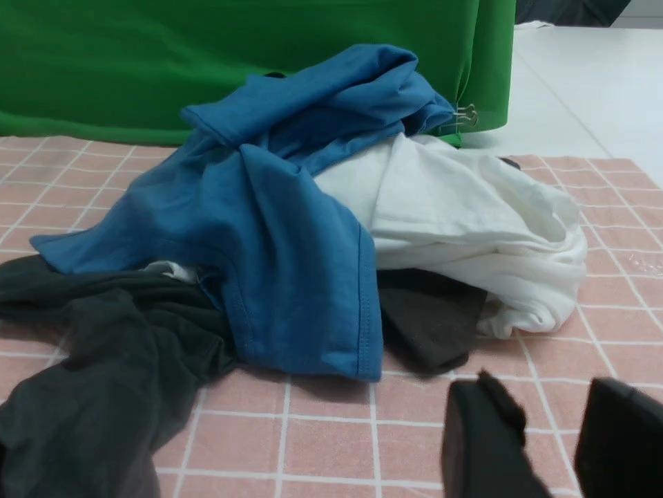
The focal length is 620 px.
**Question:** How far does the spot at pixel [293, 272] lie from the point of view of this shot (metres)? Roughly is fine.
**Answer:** 0.37 m.

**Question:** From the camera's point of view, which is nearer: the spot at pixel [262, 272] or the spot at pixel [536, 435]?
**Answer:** The spot at pixel [536, 435].

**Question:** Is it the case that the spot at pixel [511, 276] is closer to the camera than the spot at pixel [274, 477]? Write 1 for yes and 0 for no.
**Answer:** 0

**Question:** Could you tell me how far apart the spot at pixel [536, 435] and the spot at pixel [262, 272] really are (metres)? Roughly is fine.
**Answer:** 0.18 m.

